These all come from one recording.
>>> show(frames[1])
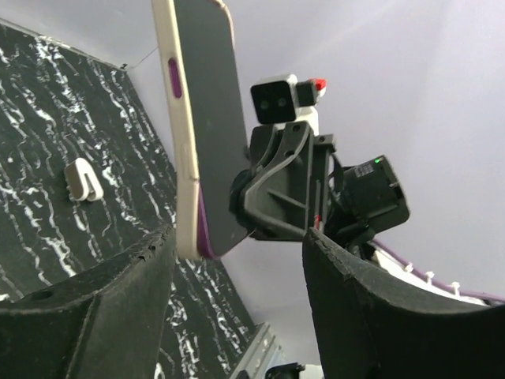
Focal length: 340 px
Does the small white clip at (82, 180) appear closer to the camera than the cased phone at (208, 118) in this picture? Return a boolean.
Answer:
False
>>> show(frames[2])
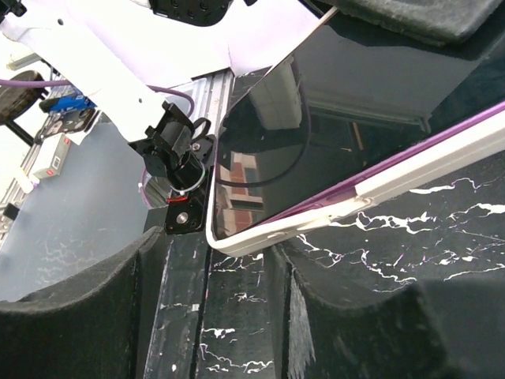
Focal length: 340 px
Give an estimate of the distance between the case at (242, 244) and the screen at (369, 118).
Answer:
2.3 in.
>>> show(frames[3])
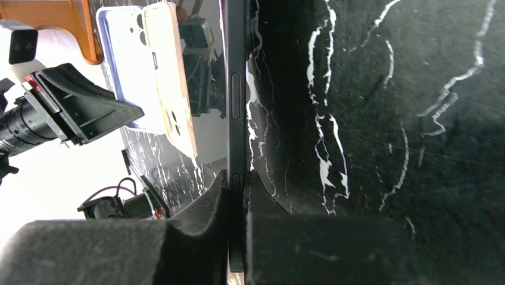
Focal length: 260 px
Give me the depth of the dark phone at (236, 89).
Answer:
4.0 in.
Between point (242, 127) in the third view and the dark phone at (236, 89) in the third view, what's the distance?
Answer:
0.6 in.
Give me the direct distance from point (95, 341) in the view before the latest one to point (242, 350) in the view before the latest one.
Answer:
14.2 in.
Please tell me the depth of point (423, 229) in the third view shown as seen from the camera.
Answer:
4.1 in.
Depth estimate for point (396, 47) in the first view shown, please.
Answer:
26.9 in.
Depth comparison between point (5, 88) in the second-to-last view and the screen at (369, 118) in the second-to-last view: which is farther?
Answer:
Point (5, 88) in the second-to-last view.
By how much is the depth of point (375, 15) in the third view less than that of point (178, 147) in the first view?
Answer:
2.9 in.
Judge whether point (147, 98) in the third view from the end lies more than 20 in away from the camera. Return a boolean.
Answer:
True
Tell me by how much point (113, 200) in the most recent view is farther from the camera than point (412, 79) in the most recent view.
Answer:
19.2 in.
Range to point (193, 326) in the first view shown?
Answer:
23.5 in.
